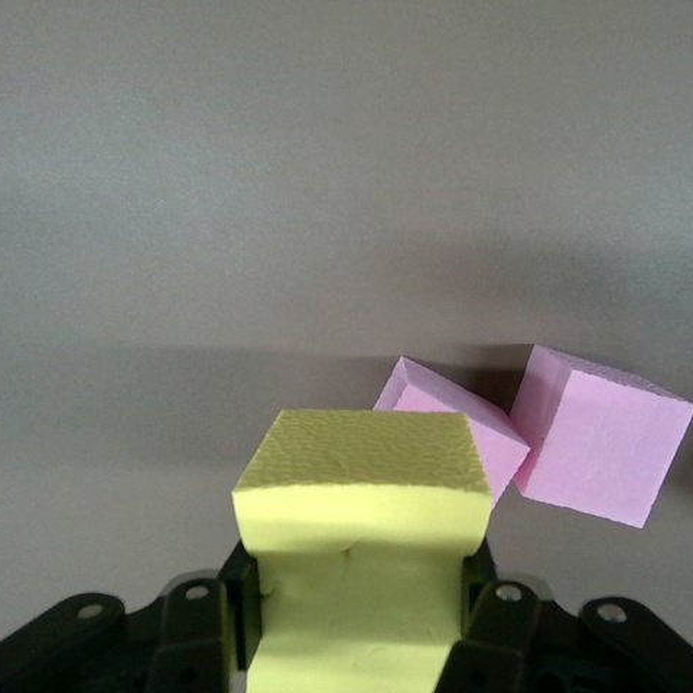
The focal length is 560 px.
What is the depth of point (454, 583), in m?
0.134
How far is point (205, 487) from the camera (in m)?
0.310
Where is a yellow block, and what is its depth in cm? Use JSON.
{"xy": [363, 506], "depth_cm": 12.8}
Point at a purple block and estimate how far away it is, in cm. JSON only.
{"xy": [604, 432], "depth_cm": 24.8}
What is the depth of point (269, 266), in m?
0.286
